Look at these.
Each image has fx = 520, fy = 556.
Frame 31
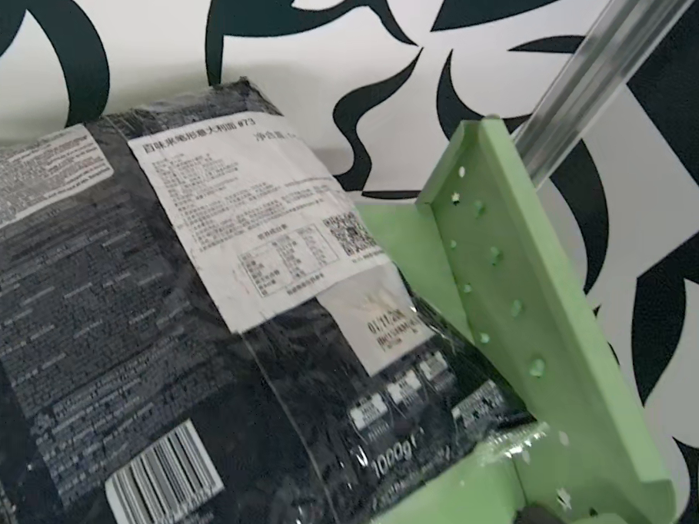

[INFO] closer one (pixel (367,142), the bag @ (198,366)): The bag @ (198,366).
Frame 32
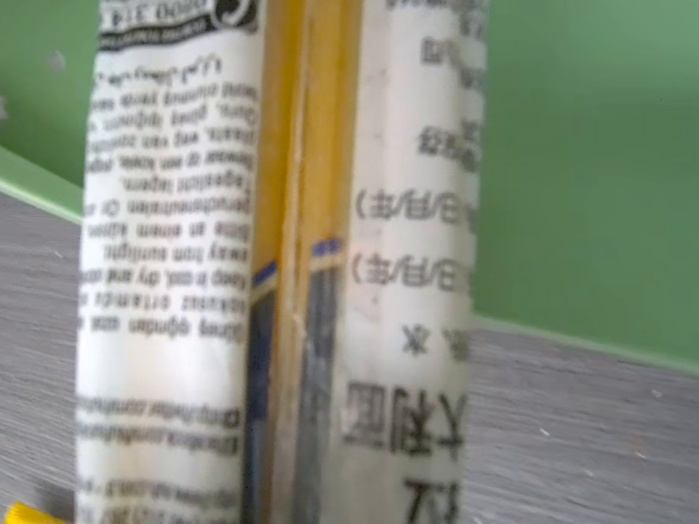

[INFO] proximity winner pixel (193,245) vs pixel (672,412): Pixel (193,245).
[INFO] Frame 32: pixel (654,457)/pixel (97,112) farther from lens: Pixel (654,457).
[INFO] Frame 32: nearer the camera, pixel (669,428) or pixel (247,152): Pixel (247,152).
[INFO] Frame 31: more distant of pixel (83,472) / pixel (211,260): Pixel (211,260).
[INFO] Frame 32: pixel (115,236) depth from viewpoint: 6.6 centimeters.
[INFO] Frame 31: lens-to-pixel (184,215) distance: 23.4 centimeters.
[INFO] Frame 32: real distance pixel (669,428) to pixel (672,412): 0.6 centimeters.
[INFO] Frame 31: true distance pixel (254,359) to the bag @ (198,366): 2.3 centimeters.
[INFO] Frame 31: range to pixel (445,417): 23.4 centimeters.
